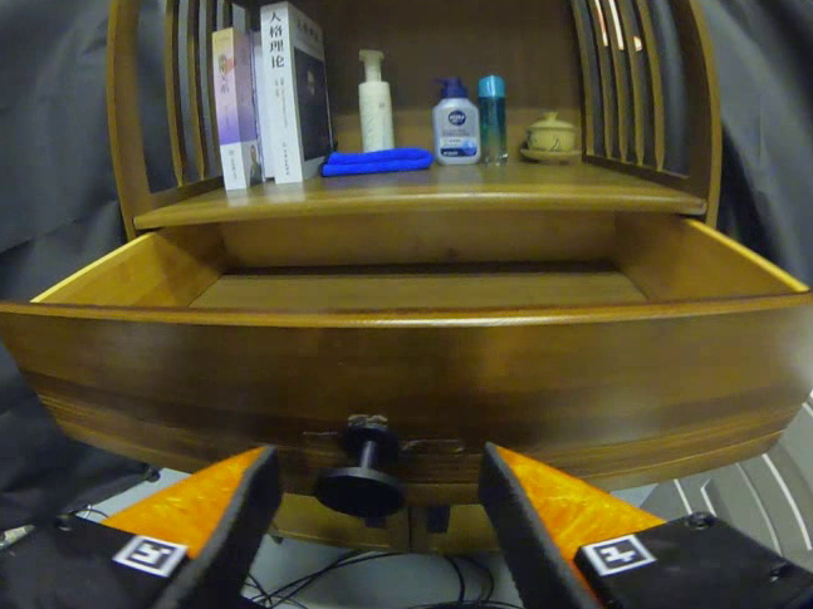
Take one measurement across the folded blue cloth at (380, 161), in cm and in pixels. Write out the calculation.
Actual size: about 13.7 cm
Edge pixels: (321, 165), (433, 158)
Size in pixels = sqrt((433 - 321)^2 + (165 - 158)^2) = 112 px
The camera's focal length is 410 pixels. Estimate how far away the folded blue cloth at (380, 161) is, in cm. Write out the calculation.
Depth = focal length * actual size / size in pixels = 410 * 13.7 / 112 = 50.2 cm
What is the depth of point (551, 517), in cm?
8.9
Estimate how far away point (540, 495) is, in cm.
10.1
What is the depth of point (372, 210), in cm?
32.0
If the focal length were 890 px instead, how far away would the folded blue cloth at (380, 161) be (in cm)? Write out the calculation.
Depth = focal length * actual size / size in pixels = 890 * 13.7 / 112 = 108.9 cm
